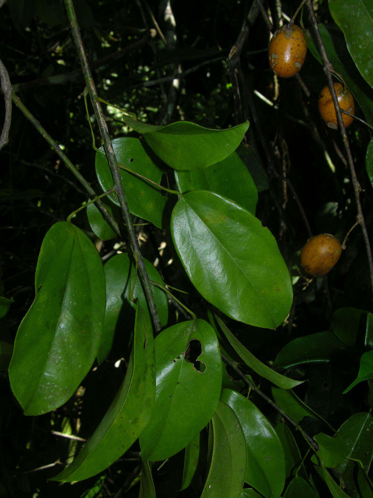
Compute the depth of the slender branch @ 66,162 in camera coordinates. 0.265 m
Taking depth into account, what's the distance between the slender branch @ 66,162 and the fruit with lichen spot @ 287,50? 0.137 m
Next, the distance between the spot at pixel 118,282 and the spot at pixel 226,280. 0.068 m
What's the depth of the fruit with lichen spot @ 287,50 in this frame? 0.290 m
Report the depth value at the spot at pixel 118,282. 0.296 m
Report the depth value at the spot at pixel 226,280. 0.262 m
